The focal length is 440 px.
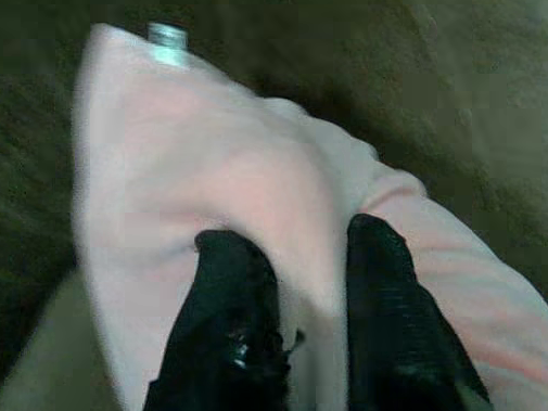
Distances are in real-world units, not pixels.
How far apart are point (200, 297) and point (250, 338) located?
0.41 inches

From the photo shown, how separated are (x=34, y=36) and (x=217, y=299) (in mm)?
388

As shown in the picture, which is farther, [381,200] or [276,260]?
[381,200]

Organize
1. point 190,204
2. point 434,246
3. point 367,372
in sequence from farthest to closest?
point 434,246 > point 190,204 > point 367,372

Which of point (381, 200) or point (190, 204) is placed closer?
point (190, 204)

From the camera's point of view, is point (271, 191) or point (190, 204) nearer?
point (271, 191)

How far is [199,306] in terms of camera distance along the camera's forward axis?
6.7cm

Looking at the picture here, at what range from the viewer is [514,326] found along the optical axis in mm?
105

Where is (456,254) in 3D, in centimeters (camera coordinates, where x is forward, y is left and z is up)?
(12.5, -5.1, -1.4)

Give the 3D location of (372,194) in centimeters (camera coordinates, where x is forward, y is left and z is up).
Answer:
(13.0, -2.9, 0.3)

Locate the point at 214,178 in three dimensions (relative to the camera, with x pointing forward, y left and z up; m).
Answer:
(0.093, 0.013, 0.006)

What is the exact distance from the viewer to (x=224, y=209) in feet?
0.28

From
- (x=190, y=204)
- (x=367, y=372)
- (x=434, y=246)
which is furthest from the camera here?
(x=434, y=246)

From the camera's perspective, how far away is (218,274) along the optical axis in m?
0.07

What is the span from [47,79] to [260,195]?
38.0 centimetres

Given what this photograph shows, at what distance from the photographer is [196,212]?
9.7 centimetres

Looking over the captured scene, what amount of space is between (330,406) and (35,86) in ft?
1.36

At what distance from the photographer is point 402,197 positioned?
13.9cm

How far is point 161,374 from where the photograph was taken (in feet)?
0.21

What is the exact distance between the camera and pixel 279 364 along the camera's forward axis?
0.06m

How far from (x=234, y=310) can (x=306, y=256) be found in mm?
16

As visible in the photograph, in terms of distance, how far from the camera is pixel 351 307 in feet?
0.22

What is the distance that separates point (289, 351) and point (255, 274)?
0.044 ft
